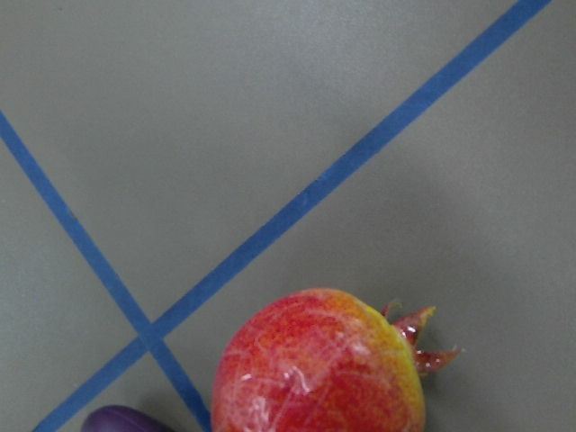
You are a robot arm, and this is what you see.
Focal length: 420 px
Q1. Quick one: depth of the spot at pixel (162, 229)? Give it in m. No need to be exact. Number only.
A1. 0.22

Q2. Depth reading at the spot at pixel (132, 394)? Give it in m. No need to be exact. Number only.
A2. 0.22

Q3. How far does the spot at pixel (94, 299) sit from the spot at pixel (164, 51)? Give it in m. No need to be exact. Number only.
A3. 0.14

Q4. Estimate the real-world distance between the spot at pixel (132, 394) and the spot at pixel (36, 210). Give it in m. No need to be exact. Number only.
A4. 0.12

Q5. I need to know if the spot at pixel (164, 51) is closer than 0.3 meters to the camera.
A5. yes

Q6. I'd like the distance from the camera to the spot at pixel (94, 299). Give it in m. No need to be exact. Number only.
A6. 0.23

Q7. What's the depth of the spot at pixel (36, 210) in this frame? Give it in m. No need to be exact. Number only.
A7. 0.24

